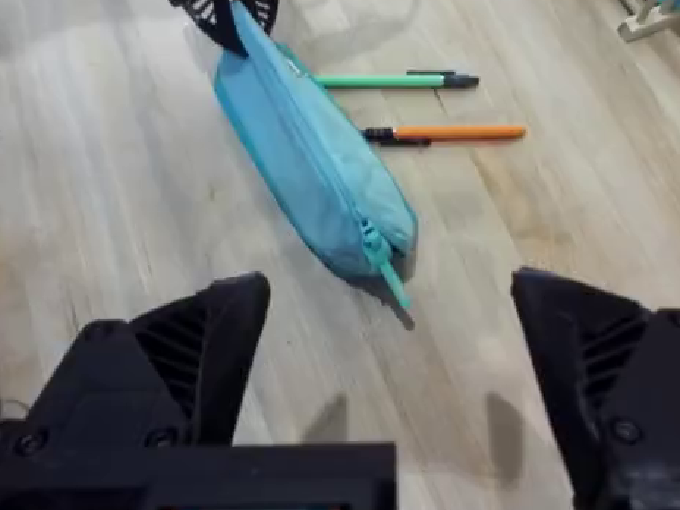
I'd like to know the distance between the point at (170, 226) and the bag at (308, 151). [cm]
14.9 cm
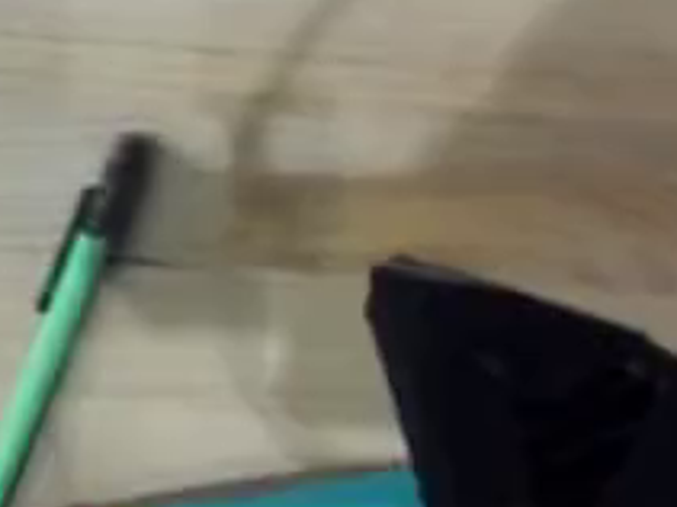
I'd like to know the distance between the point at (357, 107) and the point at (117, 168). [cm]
7.4 cm
